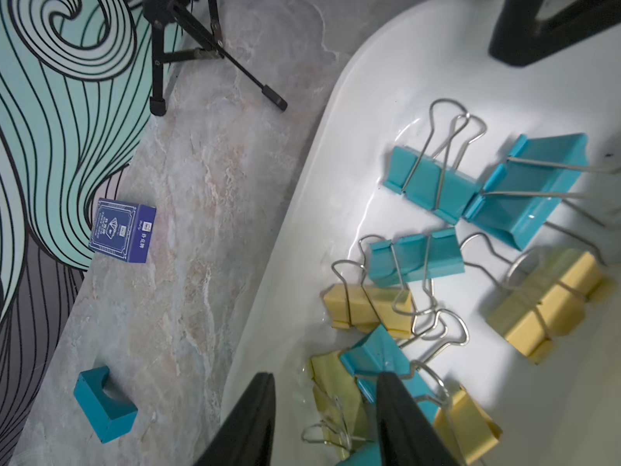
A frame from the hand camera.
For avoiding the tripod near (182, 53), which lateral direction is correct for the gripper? right
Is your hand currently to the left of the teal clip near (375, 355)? yes
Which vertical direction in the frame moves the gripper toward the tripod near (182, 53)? up
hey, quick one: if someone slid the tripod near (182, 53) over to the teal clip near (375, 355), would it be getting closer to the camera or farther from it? closer
